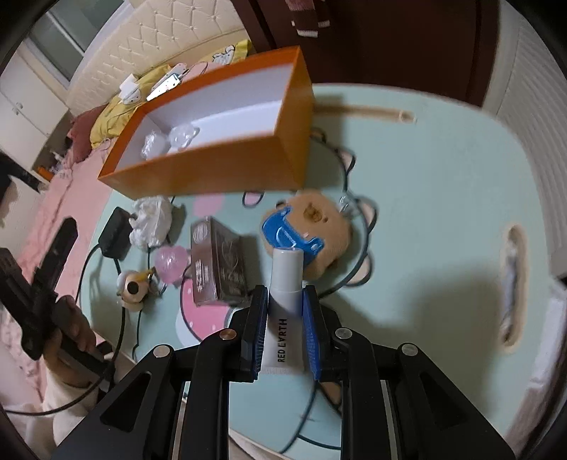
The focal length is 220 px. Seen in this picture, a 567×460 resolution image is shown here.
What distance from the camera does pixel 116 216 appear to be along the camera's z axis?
206mm

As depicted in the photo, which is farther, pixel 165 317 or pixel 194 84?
pixel 194 84

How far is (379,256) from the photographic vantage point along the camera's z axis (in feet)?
0.454

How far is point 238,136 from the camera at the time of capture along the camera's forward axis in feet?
0.697

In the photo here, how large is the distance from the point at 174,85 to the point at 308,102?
74.9cm

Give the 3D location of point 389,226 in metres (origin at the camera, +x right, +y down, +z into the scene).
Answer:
(0.076, -0.008, 0.143)

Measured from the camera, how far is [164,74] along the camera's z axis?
616 mm

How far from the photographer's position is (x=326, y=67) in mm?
560

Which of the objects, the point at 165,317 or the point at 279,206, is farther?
the point at 165,317

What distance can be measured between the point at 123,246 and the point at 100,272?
79mm

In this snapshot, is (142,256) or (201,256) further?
(142,256)

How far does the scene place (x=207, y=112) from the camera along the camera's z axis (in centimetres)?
23.8

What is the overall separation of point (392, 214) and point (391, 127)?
9.6cm

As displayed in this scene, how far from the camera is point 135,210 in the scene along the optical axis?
190 millimetres

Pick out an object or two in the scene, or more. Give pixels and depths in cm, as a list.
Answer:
- pale green tabletop (425, 198): 14.1 cm
- open orange cardboard box (220, 170): 15.3 cm

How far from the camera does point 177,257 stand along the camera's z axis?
0.173m

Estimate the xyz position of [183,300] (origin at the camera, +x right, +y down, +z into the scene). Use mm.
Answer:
(-85, 54, 170)

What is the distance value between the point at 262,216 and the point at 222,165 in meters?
0.053
